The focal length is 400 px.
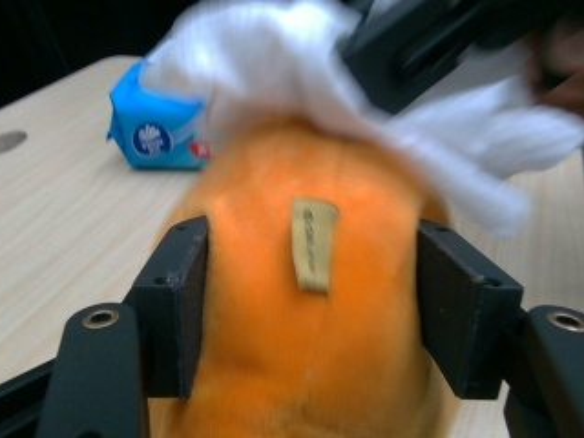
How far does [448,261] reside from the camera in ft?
0.263

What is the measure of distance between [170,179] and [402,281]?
0.890ft

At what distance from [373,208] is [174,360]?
0.181 feet

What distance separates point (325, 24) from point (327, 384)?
0.282 ft

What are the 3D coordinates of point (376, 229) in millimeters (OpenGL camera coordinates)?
(19, -2, -92)

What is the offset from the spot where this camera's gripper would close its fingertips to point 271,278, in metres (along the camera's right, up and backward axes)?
(-0.009, -0.007, 0.015)

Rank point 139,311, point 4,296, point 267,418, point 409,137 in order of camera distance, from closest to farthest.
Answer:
1. point 139,311
2. point 267,418
3. point 409,137
4. point 4,296

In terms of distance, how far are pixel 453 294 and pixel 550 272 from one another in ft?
0.631

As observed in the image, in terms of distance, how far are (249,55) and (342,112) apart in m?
0.028

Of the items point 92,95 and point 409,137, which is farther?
point 92,95

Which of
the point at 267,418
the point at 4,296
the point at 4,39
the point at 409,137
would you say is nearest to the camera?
the point at 267,418

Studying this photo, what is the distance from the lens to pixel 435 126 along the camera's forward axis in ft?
0.369

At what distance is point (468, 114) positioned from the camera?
111mm

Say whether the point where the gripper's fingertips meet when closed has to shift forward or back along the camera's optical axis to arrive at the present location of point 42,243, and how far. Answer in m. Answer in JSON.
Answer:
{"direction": "forward", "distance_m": 0.160}

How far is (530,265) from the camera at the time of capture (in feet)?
0.773

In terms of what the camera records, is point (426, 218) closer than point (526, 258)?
Yes

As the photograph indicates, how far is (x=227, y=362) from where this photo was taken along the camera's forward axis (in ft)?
0.265

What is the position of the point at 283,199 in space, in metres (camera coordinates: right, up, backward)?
(-0.002, 0.005, -0.109)

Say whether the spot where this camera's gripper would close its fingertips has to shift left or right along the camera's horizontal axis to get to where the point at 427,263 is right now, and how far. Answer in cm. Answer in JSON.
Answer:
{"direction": "right", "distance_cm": 2.6}

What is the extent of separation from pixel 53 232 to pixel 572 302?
0.332 meters

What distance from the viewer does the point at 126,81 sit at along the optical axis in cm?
31.0

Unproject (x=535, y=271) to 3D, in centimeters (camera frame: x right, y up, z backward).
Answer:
(13.9, -3.0, -23.2)

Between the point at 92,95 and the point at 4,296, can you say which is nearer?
the point at 4,296

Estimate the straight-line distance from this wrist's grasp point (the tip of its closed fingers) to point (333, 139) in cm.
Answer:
3.1

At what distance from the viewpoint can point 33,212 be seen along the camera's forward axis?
302 mm

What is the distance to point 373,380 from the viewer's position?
0.089m

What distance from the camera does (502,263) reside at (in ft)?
0.778
